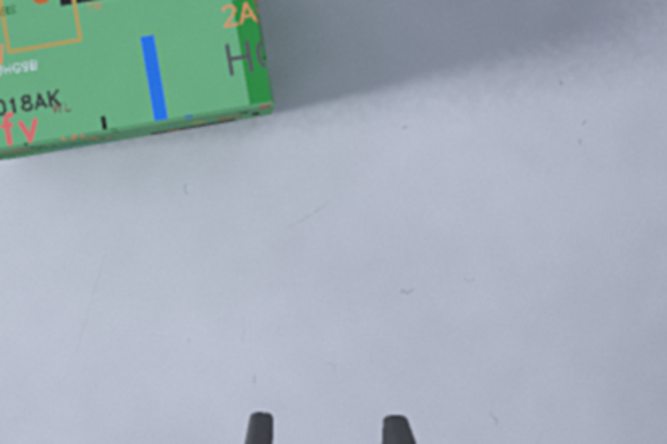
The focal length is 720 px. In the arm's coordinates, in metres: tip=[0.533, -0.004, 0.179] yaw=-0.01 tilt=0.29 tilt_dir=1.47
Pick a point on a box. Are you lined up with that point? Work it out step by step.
Box: pixel (72, 31)
Going straight down, the gripper lands at: (298, 296)
Offset right in the image ≈ -0.053 m
Offset up in the image ≈ 0.071 m
Image right, in the arm's axes = (cos(yaw), sin(yaw)) = (cos(-0.01), sin(-0.01)) = (1.000, -0.010)
Image up, in the arm's axes = (-sin(yaw), cos(yaw)) = (0.010, 1.000)
Move = offset right × image right + offset up × image up = -0.053 × (1.000, -0.010) + 0.071 × (0.010, 1.000) = (-0.052, 0.072) m
Goal = tip + move = (0.533, -0.004) + (-0.052, 0.072) = (0.481, 0.068) m
Length of the move = √((-0.052)² + 0.072²) = 0.089 m
Lined up (within 0.02 m)? 0.089 ≥ 0.02, so no
